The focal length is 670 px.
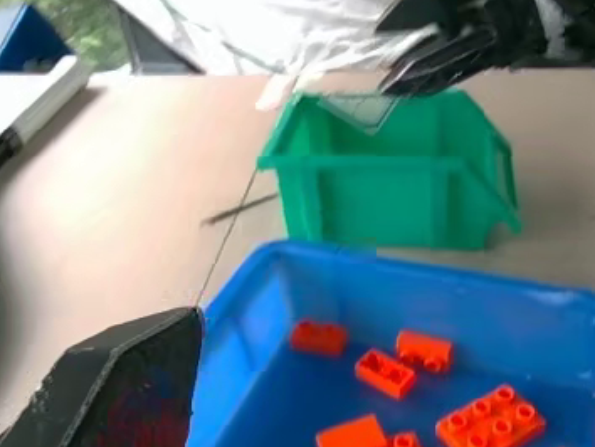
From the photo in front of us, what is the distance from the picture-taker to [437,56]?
1.385 feet

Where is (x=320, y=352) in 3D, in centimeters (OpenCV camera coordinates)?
(1.3, 7.2, 36.9)

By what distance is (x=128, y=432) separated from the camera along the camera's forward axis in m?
0.07

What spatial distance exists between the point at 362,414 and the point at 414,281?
0.239 ft

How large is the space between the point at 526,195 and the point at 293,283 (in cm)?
21.8

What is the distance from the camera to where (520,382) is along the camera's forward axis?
329 millimetres

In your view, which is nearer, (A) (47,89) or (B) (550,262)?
(B) (550,262)

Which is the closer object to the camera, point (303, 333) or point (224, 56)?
point (303, 333)

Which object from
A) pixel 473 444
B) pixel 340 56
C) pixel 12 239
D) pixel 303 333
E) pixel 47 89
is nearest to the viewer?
pixel 473 444

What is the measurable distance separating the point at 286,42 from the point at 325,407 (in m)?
0.74

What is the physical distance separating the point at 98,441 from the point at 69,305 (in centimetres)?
40.0

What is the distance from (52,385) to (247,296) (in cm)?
28.0

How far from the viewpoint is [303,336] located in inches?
14.68

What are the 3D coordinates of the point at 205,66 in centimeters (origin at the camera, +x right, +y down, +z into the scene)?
(-13.4, -23.5, 105.3)

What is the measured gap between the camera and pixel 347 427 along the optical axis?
30.6cm

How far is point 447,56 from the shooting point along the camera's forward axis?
0.42 m

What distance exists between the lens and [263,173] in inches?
22.24

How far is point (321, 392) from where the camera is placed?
1.128 feet

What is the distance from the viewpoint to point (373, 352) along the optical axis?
34.6cm

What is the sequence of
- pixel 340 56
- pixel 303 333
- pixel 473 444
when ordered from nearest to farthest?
pixel 473 444
pixel 303 333
pixel 340 56

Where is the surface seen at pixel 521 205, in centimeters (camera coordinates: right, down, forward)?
(16.6, -1.3, 48.1)

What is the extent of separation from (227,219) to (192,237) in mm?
31

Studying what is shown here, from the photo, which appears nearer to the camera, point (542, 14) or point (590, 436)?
point (590, 436)
